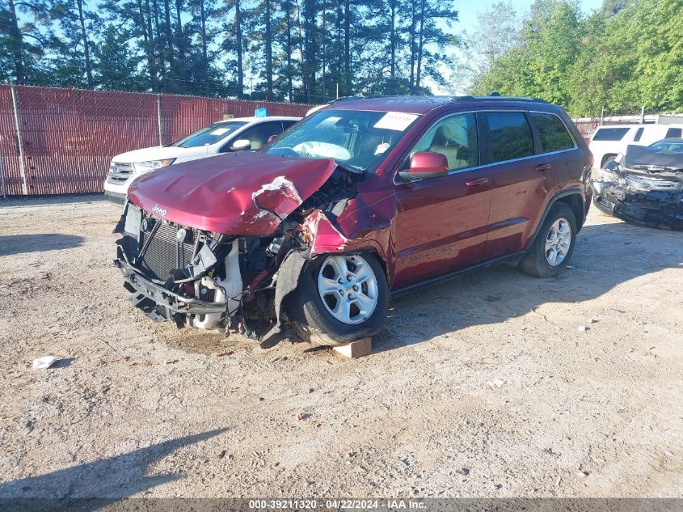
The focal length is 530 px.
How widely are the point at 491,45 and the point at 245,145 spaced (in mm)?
53386

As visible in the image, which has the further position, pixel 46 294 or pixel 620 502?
pixel 46 294

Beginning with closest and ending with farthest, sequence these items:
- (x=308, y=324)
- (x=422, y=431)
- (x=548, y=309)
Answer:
(x=422, y=431)
(x=308, y=324)
(x=548, y=309)

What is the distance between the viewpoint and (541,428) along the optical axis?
10.4 ft

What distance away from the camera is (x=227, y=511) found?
2.42 m

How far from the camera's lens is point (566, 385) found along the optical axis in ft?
12.1

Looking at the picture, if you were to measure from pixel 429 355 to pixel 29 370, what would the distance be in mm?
2848

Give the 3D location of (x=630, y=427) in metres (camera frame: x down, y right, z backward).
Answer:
(1.03, 1.74, -3.22)

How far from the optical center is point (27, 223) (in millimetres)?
8766

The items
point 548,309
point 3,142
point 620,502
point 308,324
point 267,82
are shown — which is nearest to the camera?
point 620,502

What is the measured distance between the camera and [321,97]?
116ft

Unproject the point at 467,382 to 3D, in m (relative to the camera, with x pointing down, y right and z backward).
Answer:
(0.88, 0.87, -3.68)

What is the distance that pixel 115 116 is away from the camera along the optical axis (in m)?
13.2

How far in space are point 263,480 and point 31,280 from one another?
426 cm

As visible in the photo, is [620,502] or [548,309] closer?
[620,502]

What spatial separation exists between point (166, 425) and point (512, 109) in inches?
176

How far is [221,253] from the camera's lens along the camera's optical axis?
349cm

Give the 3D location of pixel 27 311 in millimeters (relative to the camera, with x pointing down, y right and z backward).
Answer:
(497, -2794, -4750)

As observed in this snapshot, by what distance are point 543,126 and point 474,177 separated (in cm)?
159

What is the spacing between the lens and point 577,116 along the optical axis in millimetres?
35781

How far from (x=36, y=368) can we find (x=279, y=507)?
2221 millimetres

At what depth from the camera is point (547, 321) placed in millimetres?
4867

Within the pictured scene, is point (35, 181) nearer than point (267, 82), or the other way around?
point (35, 181)
